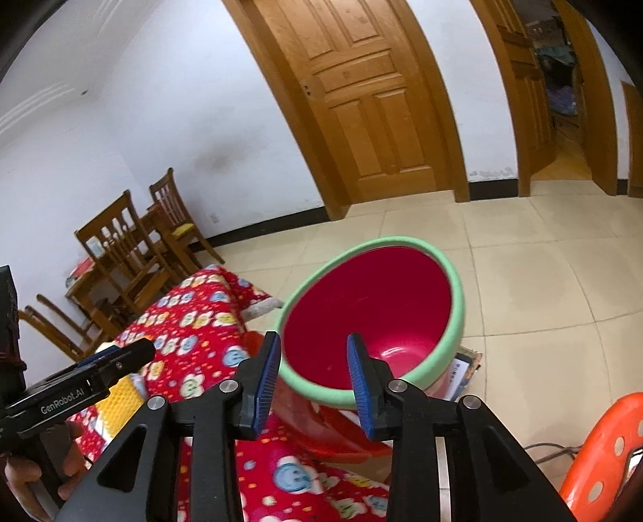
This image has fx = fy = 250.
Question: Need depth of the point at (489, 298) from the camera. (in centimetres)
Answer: Close to 77.5 cm.

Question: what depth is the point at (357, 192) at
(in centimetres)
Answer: Looks like 176.0 cm.

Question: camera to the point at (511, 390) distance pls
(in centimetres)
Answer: Roughly 49.8 cm from the viewpoint.

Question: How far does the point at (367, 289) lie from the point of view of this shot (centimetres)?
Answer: Roughly 41.1 cm.

